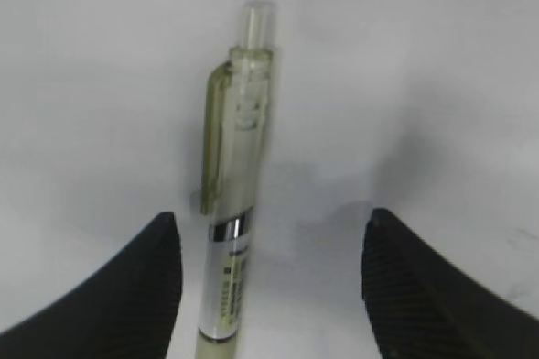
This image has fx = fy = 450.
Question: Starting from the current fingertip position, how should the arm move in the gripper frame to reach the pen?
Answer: left by 0.01 m; up by 0.01 m; forward by 0.00 m

